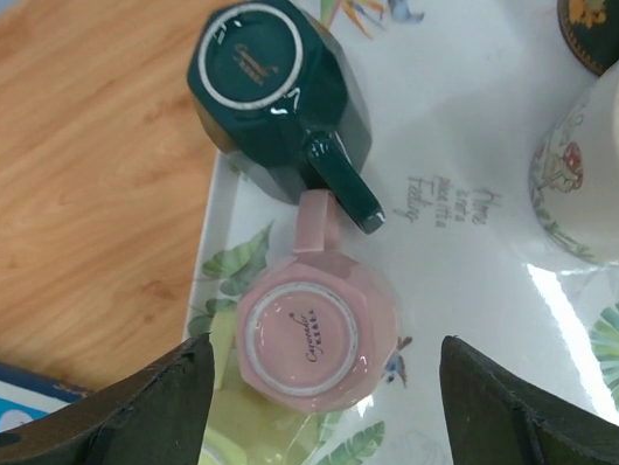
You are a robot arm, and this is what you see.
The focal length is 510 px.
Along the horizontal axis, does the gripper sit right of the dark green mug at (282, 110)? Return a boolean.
true
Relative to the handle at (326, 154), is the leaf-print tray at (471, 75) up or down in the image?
up
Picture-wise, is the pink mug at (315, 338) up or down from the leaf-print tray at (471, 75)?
down
